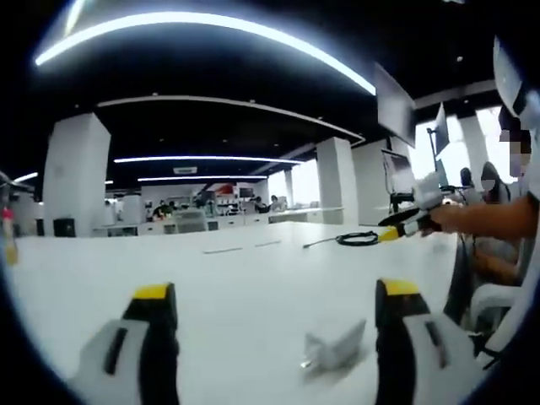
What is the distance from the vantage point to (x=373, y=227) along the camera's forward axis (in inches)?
29.98

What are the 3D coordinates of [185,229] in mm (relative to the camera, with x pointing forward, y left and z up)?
(2043, 1113, -353)

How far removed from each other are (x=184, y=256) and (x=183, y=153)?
15.806 feet

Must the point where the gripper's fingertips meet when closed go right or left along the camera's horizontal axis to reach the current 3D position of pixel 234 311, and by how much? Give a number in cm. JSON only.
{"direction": "left", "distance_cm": 5.0}

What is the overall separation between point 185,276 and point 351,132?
4938mm

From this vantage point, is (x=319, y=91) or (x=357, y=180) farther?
(x=357, y=180)

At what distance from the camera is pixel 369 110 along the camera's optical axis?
3.158m

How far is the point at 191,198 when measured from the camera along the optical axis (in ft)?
18.224

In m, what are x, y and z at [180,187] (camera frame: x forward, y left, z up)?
(5.430, 3.141, 0.484)

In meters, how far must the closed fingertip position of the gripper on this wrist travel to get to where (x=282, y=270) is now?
0.258

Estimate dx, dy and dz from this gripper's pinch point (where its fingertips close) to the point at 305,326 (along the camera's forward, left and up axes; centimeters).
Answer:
(4.0, -3.9, -9.0)

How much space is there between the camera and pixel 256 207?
146.66 inches

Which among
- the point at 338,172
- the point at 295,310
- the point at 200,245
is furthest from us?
the point at 338,172

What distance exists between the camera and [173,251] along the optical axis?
21.92 inches

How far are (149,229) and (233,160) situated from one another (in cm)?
399.1

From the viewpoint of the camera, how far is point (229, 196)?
6.073 metres

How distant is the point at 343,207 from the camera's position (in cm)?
419.5

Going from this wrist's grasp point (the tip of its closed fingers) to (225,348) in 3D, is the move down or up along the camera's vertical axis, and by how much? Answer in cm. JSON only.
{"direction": "down", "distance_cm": 9.5}

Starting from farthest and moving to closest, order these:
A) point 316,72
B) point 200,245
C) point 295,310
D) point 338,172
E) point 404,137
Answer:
point 338,172, point 316,72, point 404,137, point 200,245, point 295,310

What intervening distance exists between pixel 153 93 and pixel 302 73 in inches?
90.04

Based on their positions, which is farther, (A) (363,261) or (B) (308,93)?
(B) (308,93)

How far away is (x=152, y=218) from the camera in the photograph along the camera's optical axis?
241.7 centimetres

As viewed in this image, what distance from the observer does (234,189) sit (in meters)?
6.129

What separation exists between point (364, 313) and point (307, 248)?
37.5 centimetres

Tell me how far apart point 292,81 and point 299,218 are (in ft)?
8.183

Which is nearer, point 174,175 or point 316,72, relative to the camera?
point 316,72

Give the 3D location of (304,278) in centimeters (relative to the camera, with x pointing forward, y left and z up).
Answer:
(30.7, -5.8, -14.3)
